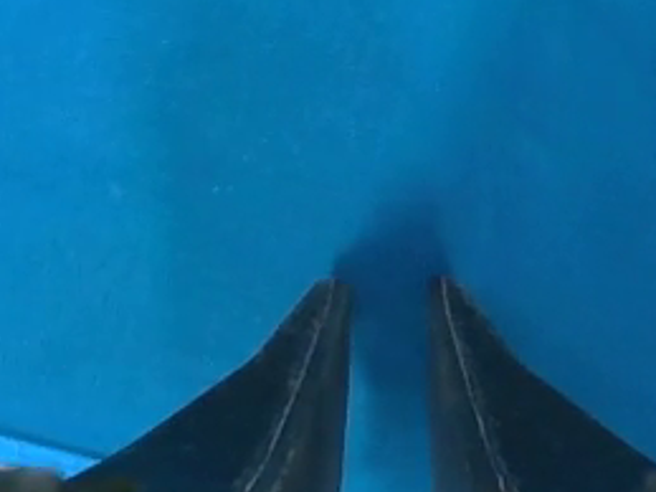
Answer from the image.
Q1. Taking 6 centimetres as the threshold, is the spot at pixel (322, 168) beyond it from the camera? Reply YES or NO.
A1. YES

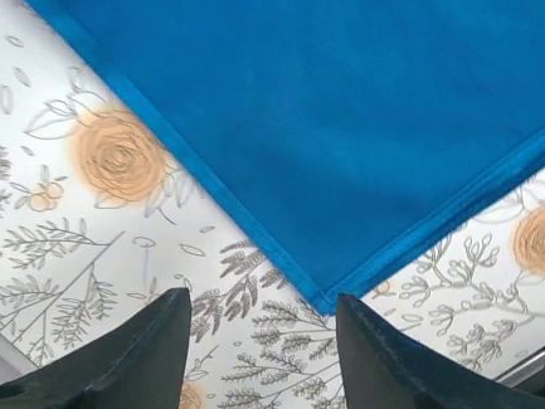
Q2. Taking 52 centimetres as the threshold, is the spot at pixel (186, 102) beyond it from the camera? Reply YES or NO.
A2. NO

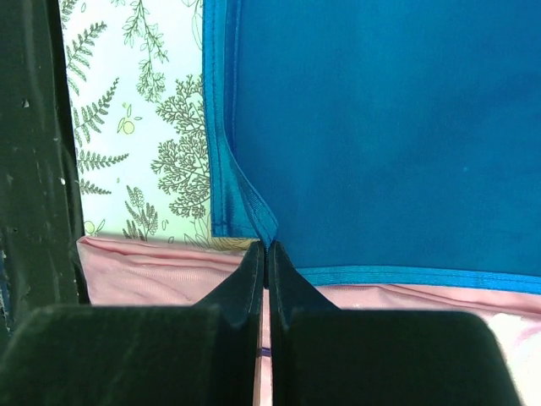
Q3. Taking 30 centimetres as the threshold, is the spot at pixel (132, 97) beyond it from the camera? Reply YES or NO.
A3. NO

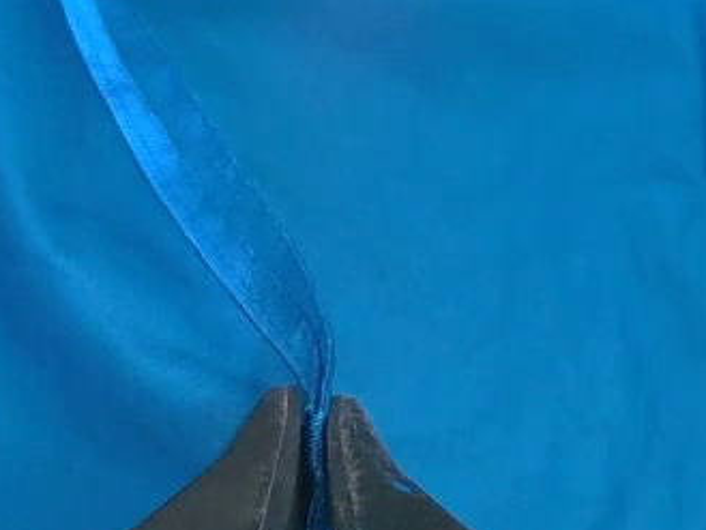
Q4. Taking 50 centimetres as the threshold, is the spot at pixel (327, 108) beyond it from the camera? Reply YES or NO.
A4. NO

